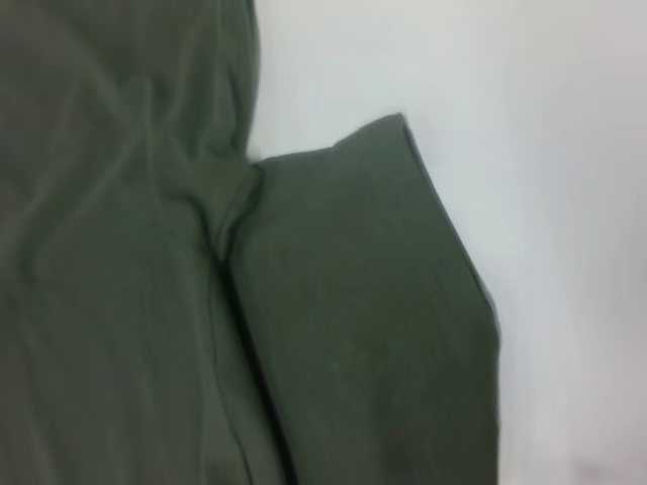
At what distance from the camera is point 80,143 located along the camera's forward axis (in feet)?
1.093

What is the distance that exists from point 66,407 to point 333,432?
133 millimetres

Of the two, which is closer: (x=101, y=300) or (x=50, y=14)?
(x=101, y=300)

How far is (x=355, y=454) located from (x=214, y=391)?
67mm

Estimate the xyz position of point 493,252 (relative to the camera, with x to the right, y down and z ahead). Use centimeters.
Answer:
(6.7, 0.3, 25.1)

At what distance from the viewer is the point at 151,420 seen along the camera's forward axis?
0.907 ft

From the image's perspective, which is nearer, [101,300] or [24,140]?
[101,300]

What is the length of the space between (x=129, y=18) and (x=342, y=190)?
168 mm

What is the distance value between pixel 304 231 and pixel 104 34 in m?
0.174

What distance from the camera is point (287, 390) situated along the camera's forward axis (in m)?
0.262

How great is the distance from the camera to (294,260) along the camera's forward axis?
277 millimetres

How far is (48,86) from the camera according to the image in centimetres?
35.2

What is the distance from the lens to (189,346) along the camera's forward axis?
0.278 meters

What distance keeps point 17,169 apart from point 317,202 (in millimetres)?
182

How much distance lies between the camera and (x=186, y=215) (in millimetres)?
293

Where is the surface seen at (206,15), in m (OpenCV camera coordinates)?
(-0.065, -0.120, 0.325)

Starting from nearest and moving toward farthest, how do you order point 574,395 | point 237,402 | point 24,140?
point 574,395, point 237,402, point 24,140

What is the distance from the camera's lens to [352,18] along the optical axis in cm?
30.1

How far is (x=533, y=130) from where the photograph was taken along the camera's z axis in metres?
0.257

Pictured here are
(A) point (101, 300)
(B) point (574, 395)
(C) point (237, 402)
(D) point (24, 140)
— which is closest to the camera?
(B) point (574, 395)

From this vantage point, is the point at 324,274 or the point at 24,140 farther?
the point at 24,140

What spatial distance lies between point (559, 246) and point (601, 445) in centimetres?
7.5

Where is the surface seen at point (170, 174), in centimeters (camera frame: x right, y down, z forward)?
(-7.9, -3.4, 30.3)
